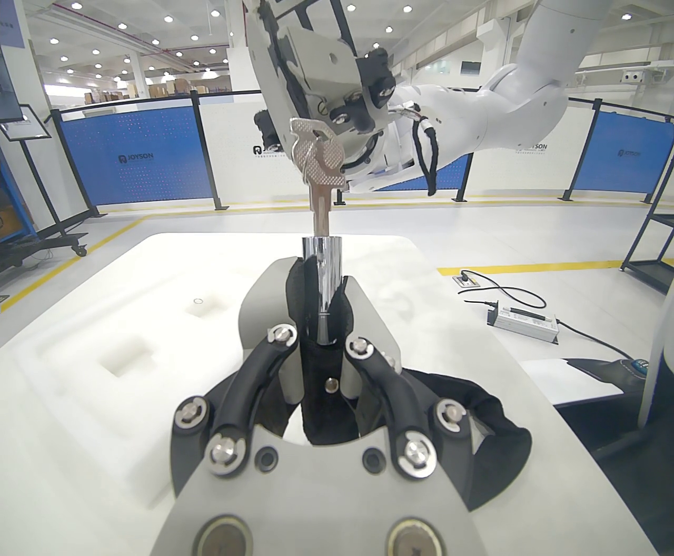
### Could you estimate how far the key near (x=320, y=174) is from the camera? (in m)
The distance between the lens and the key near (x=320, y=174) is 0.108 m.

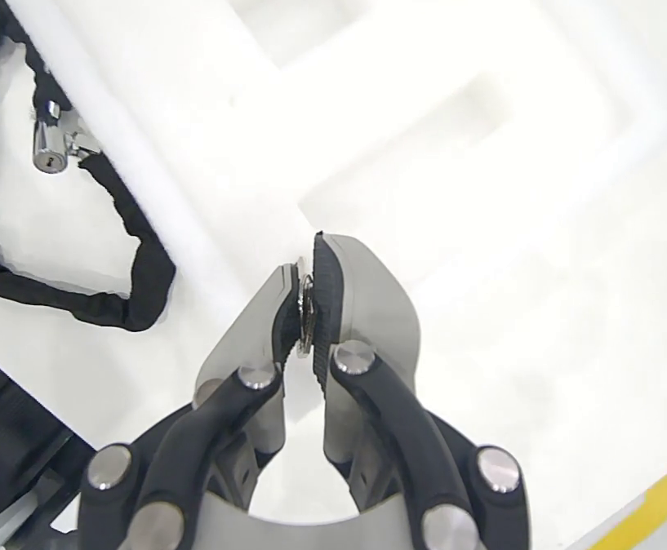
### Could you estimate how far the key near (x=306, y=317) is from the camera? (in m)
The distance between the lens and the key near (x=306, y=317) is 0.119 m.

